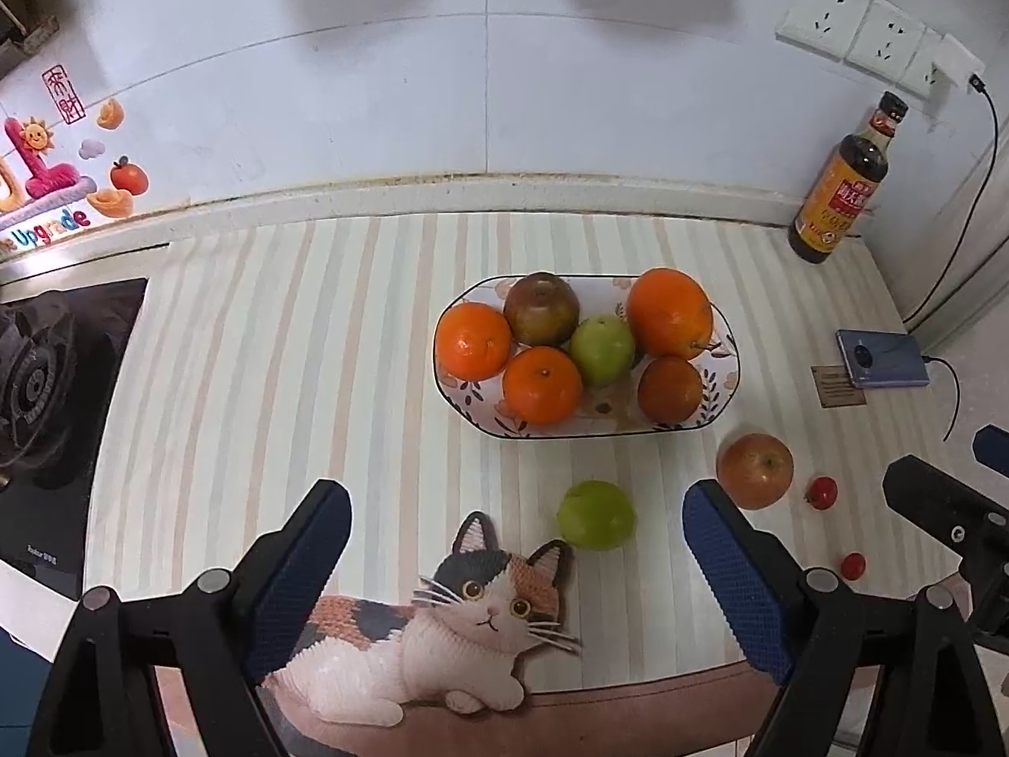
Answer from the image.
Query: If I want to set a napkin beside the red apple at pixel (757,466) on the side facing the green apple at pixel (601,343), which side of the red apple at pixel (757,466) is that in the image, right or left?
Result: left
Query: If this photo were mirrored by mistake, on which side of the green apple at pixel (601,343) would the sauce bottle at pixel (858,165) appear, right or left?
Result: left
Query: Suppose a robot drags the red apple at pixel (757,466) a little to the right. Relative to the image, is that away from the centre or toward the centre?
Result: away from the centre
